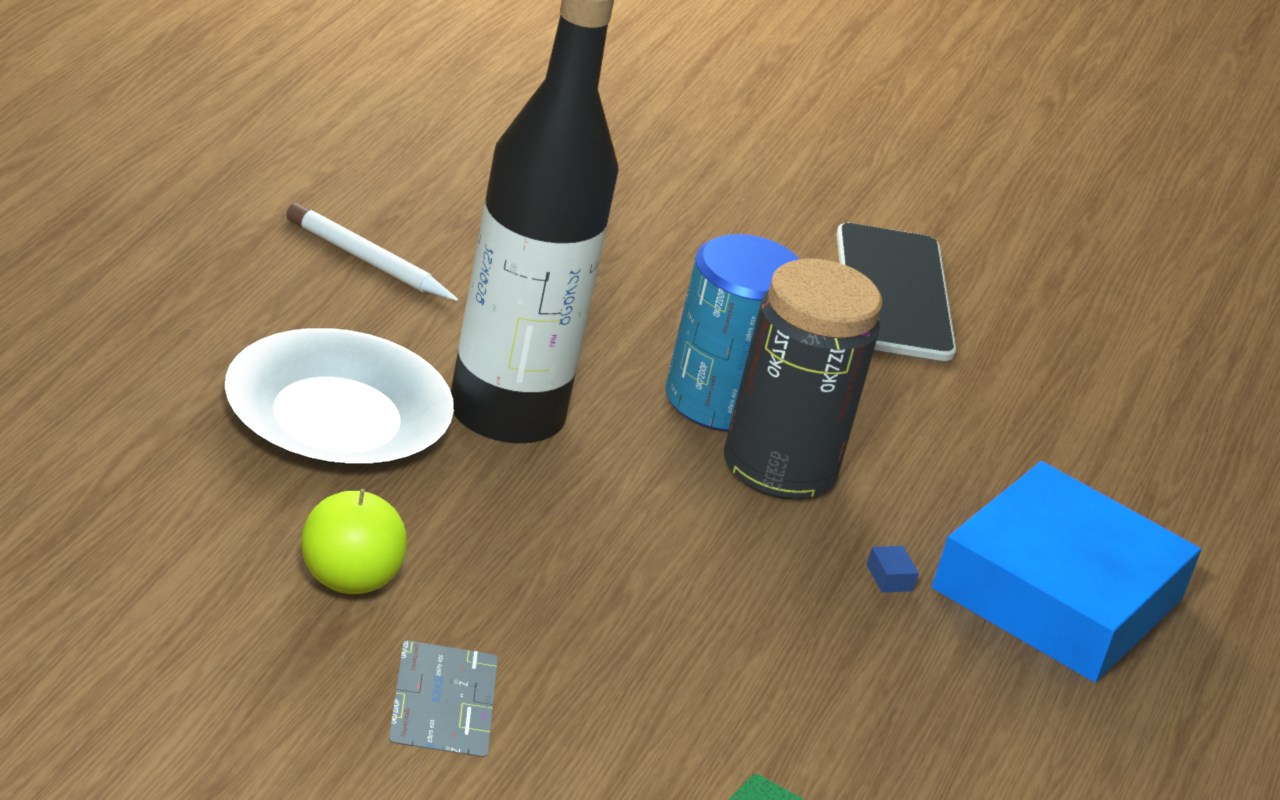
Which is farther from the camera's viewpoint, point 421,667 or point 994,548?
point 994,548

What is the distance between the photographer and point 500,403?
5.679ft

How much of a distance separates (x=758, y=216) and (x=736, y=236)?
25.0cm

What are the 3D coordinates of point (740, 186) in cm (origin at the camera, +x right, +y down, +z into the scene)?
(7.5, -15.9, 206.8)

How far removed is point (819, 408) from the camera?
1707 mm

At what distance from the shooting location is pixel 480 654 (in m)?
1.574

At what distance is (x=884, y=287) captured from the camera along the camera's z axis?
1972 mm

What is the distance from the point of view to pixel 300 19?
215.3cm

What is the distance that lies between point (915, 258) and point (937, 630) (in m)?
0.418

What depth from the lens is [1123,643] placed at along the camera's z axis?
166.9 cm

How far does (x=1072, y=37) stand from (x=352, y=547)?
1.059 m

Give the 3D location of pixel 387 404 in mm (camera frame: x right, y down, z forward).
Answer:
(-159, 3, 1749)

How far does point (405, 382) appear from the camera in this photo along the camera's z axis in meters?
1.760

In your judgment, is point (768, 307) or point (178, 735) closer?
point (178, 735)

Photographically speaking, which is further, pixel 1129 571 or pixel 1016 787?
pixel 1129 571

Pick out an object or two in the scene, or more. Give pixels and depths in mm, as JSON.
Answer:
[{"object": "card", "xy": [444, 699], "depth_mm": 1537}, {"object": "block", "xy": [892, 569], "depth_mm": 1690}]

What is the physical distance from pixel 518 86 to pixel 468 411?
457mm

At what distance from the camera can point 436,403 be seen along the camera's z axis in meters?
1.739
